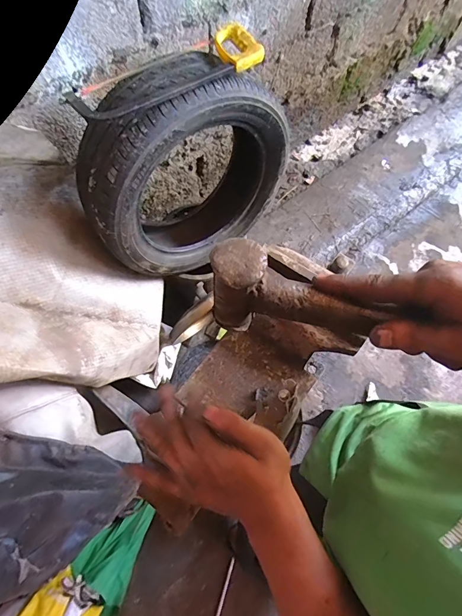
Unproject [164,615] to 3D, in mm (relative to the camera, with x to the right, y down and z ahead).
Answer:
(-195, 902, 1058)

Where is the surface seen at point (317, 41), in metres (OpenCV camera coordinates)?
(0.322, -0.988, 1.340)

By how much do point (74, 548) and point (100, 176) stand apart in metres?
0.754

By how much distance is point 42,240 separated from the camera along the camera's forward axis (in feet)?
2.884

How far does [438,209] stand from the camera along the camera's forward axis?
1.658 m

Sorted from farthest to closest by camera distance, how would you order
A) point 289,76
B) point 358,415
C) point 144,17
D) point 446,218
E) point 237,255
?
point 446,218 → point 289,76 → point 144,17 → point 358,415 → point 237,255

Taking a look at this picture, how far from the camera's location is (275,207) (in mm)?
1621

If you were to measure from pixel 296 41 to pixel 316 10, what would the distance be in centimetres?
10.4

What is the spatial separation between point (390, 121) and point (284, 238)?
0.973m

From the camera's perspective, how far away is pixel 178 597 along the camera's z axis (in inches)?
42.33

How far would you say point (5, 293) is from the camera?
80.6 cm

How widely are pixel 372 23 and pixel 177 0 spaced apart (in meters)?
1.031

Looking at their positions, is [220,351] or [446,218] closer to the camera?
[220,351]

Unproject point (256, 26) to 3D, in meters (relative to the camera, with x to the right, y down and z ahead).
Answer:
(0.076, -0.852, 1.094)

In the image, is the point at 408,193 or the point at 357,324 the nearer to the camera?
the point at 357,324

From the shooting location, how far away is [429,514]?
0.839 ft

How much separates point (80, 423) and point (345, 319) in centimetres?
69.2

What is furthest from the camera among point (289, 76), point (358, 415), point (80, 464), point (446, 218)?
point (446, 218)

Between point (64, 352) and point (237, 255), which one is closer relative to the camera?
point (237, 255)

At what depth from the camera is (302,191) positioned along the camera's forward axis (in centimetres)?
166.9

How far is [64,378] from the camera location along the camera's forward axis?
2.529 feet

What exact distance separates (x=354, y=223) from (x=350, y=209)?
72 millimetres

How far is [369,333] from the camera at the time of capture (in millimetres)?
268
